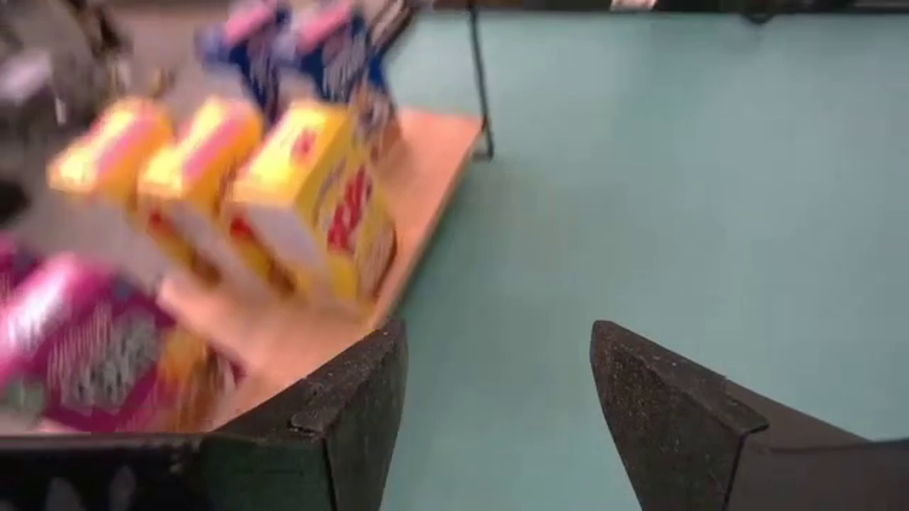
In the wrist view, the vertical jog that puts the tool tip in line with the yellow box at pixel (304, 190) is 0.9 cm up.
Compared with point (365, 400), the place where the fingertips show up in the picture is higher.
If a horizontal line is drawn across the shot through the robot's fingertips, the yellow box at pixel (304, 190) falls above it.
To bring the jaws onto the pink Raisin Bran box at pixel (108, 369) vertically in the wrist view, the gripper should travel 7.2 cm down.
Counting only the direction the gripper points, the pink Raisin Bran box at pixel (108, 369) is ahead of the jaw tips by 9.4 cm.
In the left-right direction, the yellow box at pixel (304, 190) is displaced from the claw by 8.8 cm to the left.
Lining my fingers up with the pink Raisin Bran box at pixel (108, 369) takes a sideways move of 18.2 cm to the left.
